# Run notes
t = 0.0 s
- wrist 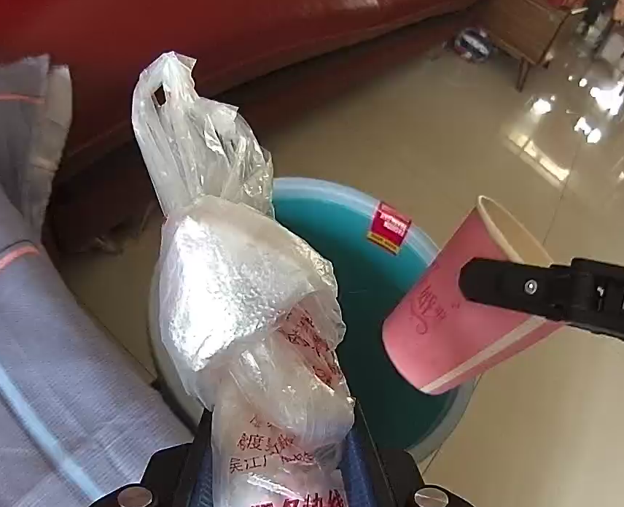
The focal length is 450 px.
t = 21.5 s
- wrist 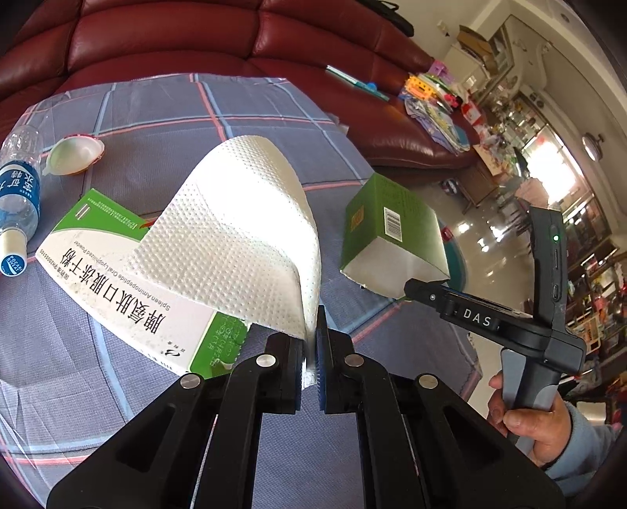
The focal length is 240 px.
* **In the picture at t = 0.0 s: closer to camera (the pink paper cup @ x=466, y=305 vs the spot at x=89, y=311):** pink paper cup @ x=466, y=305
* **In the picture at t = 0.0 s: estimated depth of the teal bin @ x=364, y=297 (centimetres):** 42.5
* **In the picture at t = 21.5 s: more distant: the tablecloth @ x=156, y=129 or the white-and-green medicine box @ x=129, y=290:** tablecloth
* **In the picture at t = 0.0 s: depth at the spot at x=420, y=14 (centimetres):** 100.7
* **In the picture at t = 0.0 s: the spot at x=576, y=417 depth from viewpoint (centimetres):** 82.2
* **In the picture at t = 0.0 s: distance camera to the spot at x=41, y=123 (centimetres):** 39.3
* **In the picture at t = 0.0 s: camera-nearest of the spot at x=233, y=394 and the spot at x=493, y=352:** spot at x=233, y=394
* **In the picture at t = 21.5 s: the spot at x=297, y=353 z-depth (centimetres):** 8.4
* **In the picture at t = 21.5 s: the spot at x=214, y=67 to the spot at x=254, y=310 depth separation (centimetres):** 42.9
